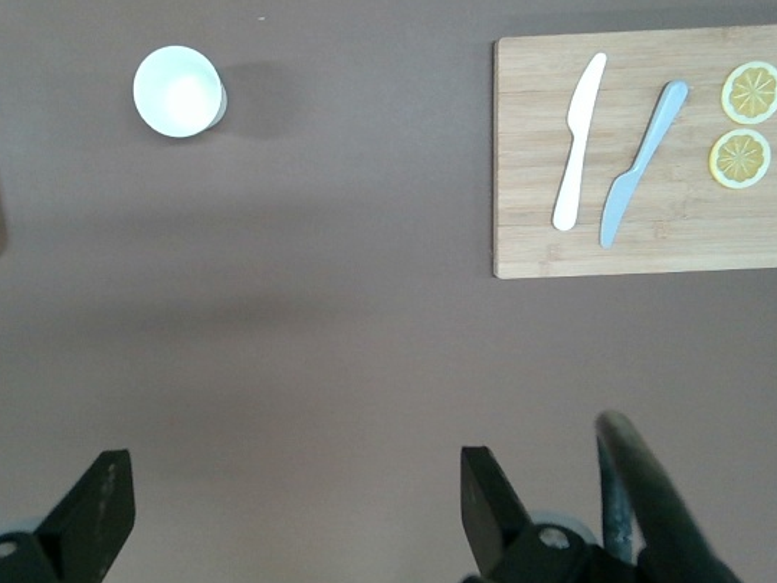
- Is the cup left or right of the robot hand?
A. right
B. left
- B
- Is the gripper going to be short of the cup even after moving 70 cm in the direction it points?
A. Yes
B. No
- B
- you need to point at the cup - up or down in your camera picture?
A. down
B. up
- B
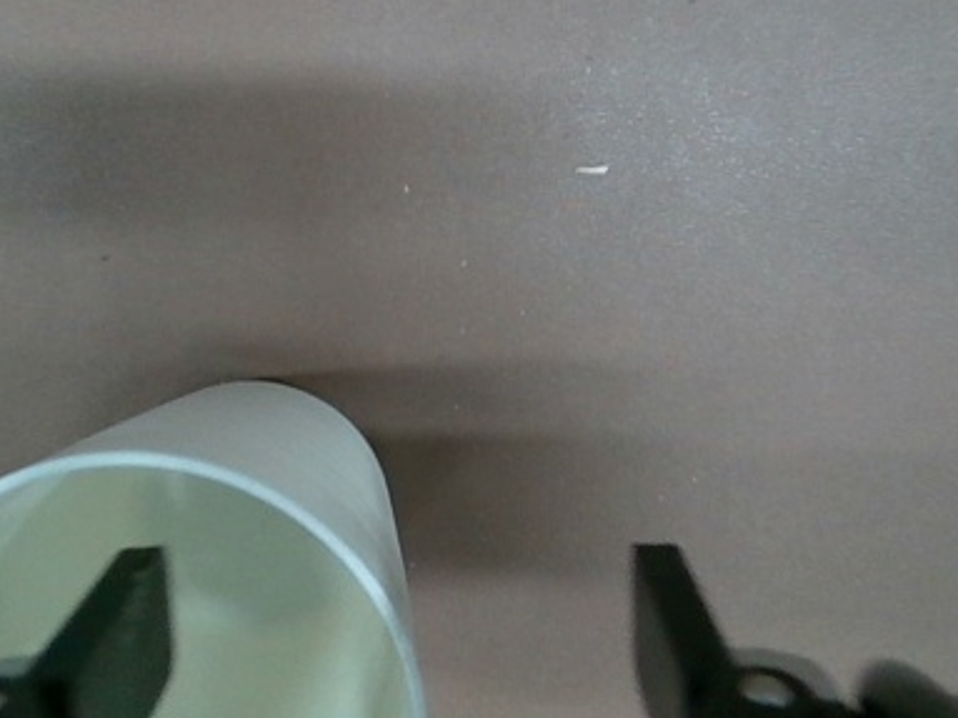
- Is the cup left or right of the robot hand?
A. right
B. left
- B
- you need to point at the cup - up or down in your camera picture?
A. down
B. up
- A
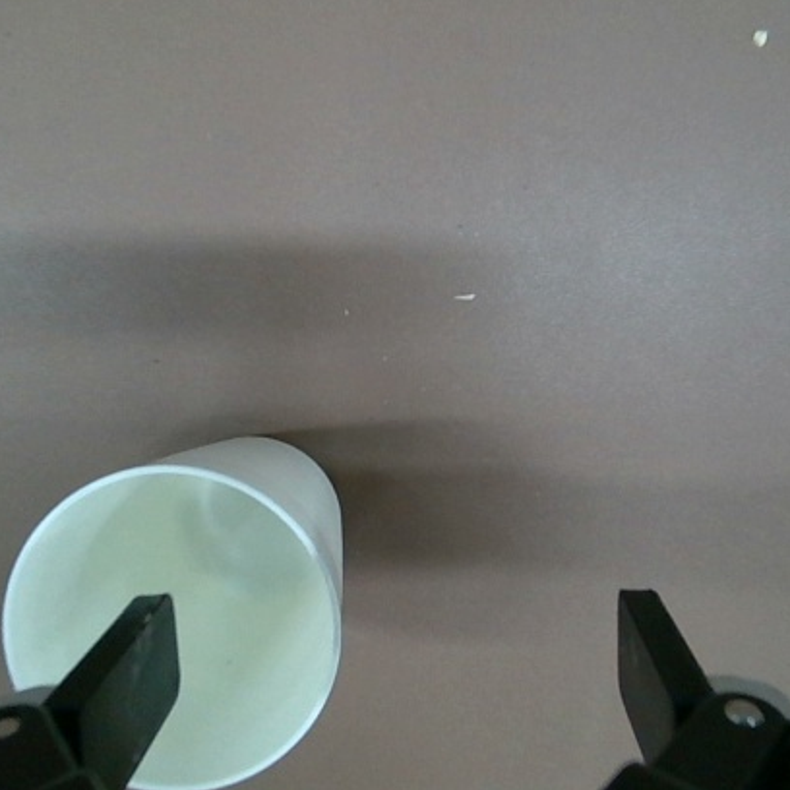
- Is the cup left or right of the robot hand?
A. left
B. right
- A
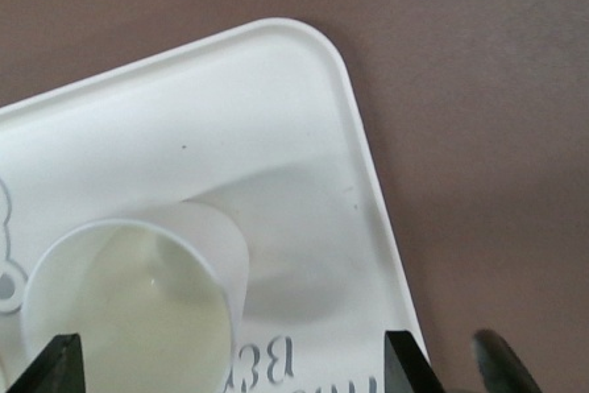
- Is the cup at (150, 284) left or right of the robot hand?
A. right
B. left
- B
